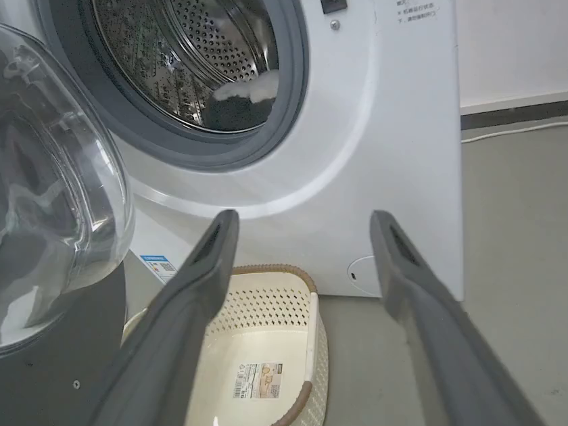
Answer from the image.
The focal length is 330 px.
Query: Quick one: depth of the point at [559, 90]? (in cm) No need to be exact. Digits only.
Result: 72
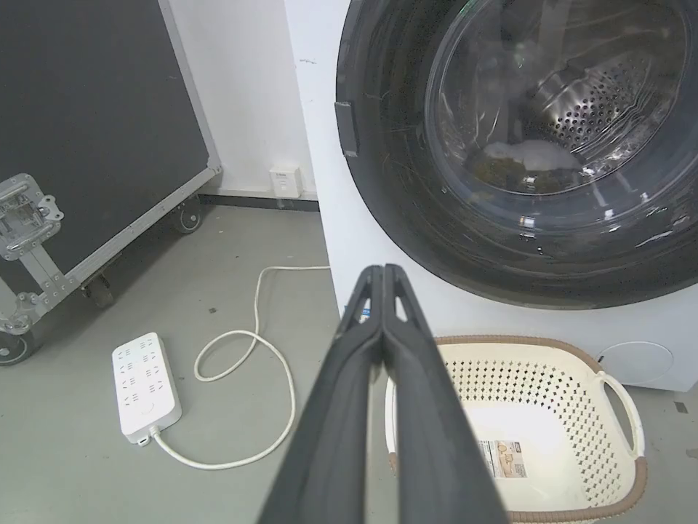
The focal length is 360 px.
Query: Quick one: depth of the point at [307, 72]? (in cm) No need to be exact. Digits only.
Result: 41
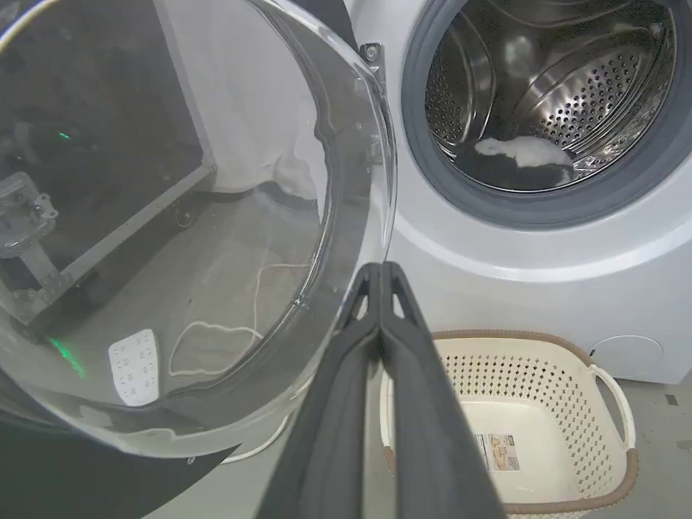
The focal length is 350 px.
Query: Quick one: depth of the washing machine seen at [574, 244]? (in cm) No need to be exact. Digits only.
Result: 46
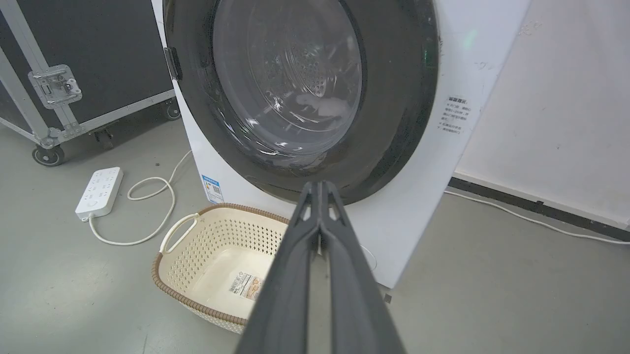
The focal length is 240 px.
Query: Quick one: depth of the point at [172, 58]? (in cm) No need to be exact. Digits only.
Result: 46
